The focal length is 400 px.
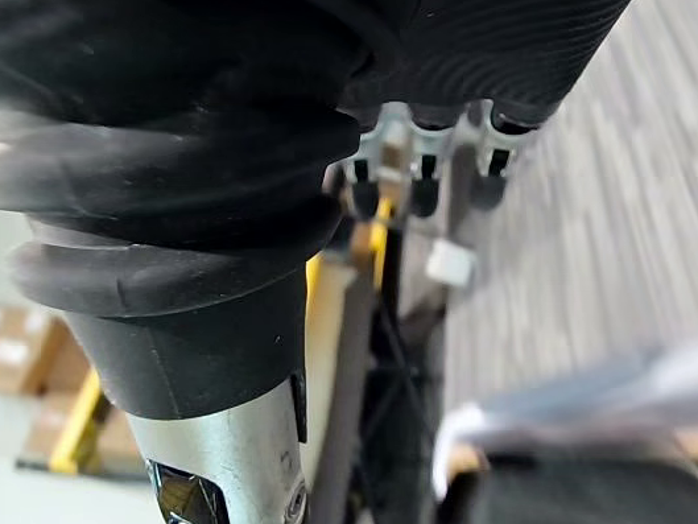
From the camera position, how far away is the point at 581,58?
0.238 ft

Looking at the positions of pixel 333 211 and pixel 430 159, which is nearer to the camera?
pixel 333 211

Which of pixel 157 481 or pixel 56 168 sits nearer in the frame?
pixel 56 168

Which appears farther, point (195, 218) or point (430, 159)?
point (430, 159)

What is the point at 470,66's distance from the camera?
7.0 centimetres

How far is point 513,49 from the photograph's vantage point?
0.216 feet

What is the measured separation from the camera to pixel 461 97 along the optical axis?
8.0 cm

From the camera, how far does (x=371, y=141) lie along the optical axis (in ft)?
0.384

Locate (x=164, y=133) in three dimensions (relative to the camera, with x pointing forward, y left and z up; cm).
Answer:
(4.5, 2.0, 1.4)

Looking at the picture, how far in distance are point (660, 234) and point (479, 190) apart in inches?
33.75

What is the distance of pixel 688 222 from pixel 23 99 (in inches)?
37.88

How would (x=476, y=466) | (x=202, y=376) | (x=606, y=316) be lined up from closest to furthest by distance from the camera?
(x=202, y=376) < (x=476, y=466) < (x=606, y=316)

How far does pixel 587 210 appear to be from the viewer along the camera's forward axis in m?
0.996

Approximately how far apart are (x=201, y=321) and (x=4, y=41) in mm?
38

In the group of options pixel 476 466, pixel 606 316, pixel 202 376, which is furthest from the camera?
pixel 606 316

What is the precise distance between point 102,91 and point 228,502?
0.073 metres

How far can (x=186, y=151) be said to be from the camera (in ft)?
0.149

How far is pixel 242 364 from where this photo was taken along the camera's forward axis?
6.6cm

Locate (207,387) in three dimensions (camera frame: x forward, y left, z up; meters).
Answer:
(0.065, 0.022, -0.020)

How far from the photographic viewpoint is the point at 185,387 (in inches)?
2.55

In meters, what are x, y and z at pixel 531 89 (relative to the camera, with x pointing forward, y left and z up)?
(0.078, -0.036, 0.035)

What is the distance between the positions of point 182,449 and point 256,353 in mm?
23
